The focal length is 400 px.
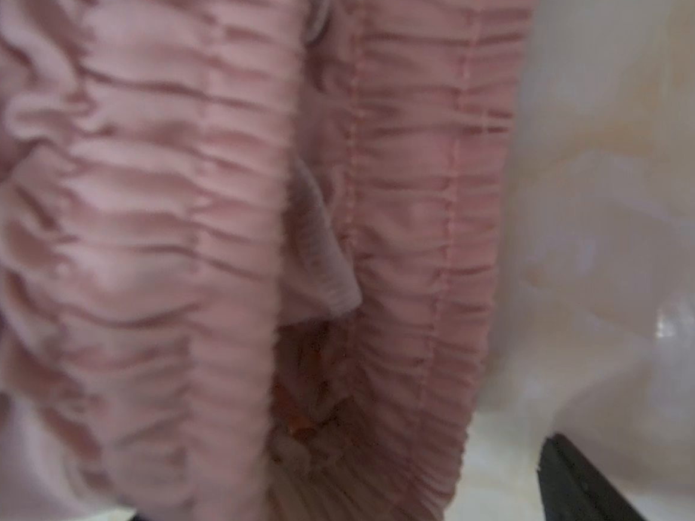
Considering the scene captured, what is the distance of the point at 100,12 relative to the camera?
0.168 feet

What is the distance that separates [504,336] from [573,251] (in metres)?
0.024

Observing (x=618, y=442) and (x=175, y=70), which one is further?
(x=618, y=442)

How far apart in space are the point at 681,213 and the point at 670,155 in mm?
11

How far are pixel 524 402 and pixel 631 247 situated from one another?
42mm

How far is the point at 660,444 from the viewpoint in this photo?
0.285 ft

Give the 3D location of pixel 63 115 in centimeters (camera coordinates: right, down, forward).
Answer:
(-3.6, -1.8, 5.4)

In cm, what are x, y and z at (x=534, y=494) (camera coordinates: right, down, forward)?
(4.8, 5.6, 10.3)

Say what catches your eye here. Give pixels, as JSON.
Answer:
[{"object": "gathered waistband", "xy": [195, 195]}]

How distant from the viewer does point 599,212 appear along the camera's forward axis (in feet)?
0.251

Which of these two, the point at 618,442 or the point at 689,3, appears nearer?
the point at 689,3

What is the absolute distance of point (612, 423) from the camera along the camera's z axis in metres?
0.090

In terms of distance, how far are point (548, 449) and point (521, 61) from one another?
7.7cm

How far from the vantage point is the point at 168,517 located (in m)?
0.067

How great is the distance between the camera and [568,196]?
78mm

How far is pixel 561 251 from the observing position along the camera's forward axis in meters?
0.082

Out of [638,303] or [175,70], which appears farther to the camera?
[638,303]

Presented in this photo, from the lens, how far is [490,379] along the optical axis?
0.098 m
